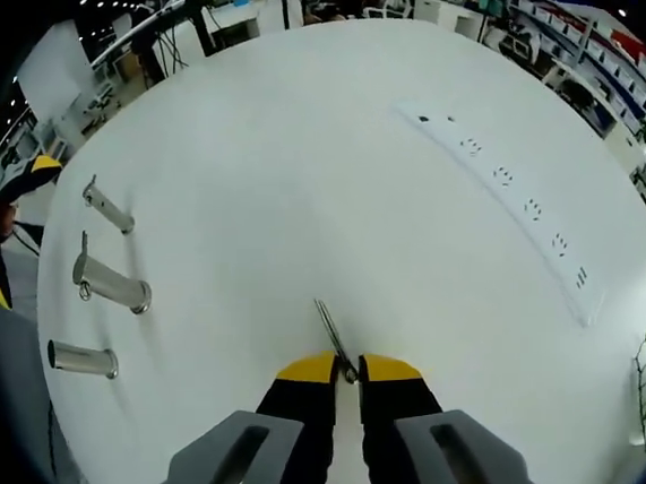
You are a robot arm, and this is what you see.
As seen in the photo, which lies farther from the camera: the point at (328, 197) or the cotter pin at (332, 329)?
the point at (328, 197)
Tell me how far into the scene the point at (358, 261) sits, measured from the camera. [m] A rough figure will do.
0.13 m
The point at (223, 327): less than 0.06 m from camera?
no
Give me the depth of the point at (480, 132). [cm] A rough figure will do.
18 cm
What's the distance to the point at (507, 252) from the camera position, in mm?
129 mm
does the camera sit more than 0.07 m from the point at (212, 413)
yes
